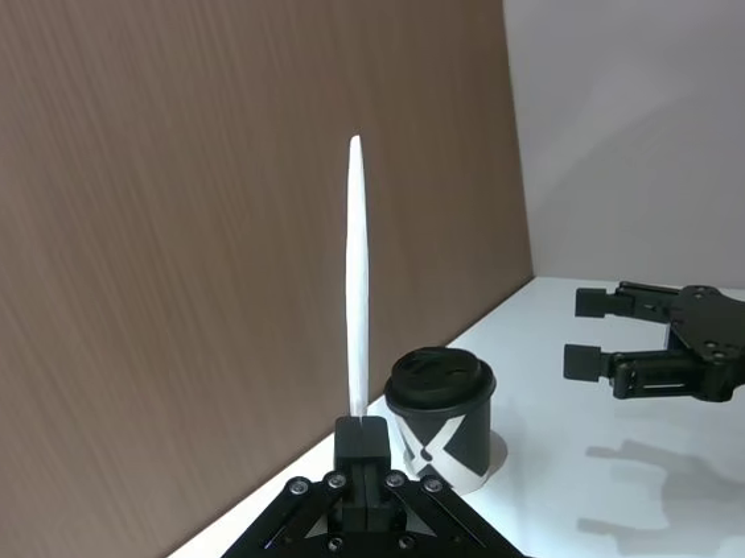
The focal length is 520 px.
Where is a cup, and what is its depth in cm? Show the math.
Pixel: (440, 388)
Edge pixels: (396, 416), (489, 423)
Size in pixels = sqrt((489 - 396)**2 + (423 - 416)**2) = 93 px
Real size ~ 7.6 cm
Depth = focal length * real size / size in pixels = 520 * 7.6 / 93 = 42.5 cm
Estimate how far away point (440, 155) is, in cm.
64.7
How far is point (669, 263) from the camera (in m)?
0.714
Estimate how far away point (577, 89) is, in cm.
69.5
